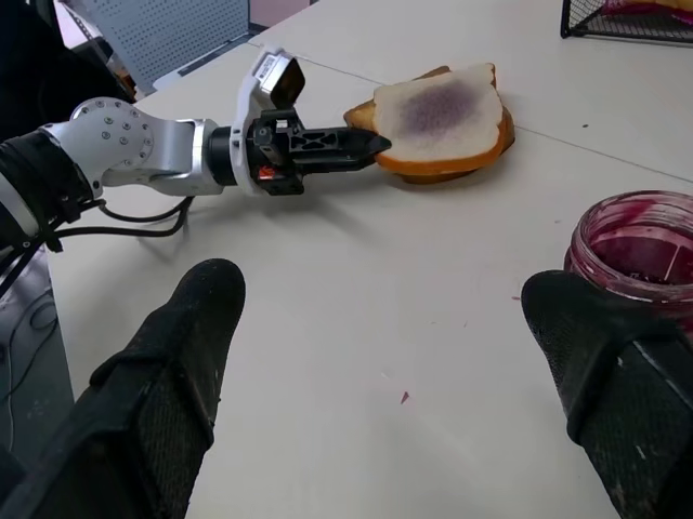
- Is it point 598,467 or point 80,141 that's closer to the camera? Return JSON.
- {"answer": "point 598,467"}
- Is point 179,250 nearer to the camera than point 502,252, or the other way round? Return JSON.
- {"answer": "point 502,252"}
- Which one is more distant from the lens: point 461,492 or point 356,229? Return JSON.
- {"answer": "point 356,229"}
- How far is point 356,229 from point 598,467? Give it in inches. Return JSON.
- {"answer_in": 10.0}
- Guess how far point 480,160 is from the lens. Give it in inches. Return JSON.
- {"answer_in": 12.3}
